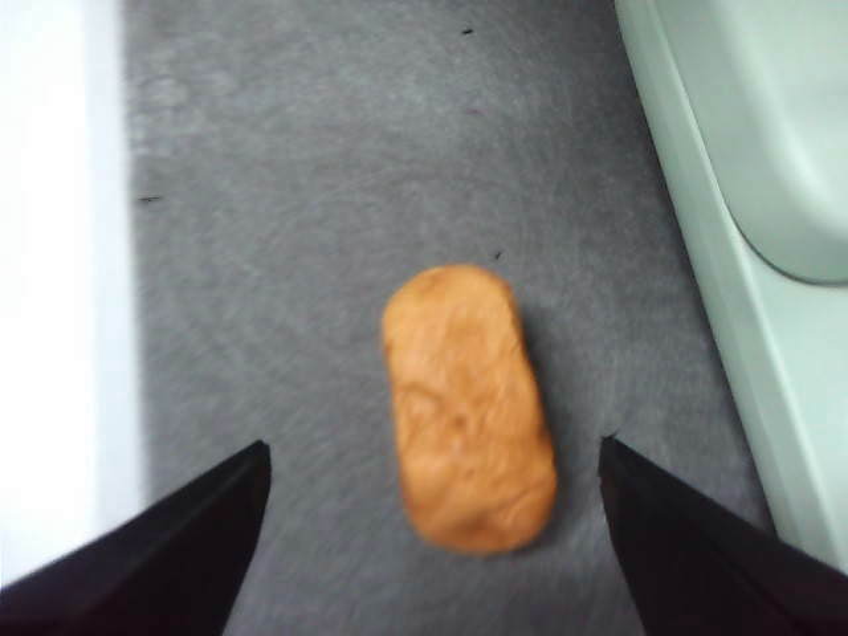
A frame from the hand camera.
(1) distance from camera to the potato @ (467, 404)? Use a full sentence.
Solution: Relative to the camera, the potato @ (467, 404) sits at a depth of 18.5 cm.
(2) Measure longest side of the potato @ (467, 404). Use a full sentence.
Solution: The estimated length of the potato @ (467, 404) is 9.3 cm.
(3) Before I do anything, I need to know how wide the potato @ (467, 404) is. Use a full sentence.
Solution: The estimated width of the potato @ (467, 404) is 4.7 cm.
